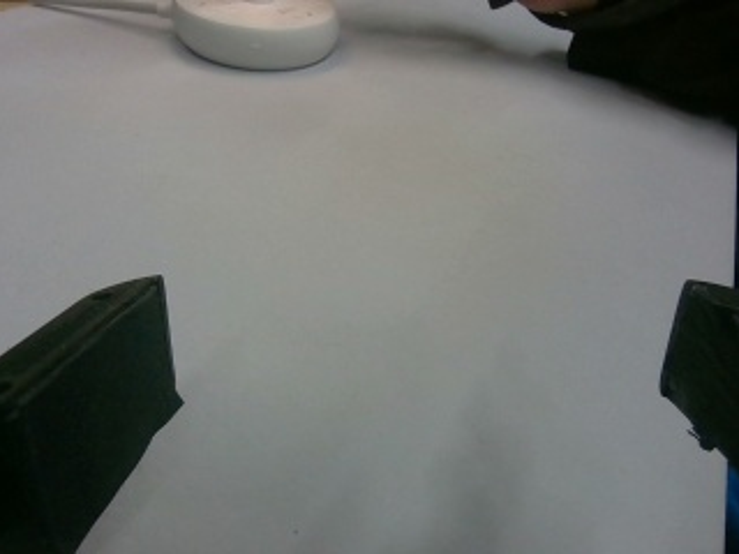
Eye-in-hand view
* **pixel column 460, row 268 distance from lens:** 22.1 centimeters
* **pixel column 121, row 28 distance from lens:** 36.8 centimeters
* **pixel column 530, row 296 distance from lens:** 21.4 centimeters
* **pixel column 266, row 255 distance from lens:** 21.4 centimeters
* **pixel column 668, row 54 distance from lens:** 36.7 centimeters
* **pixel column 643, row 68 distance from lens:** 38.4 centimeters
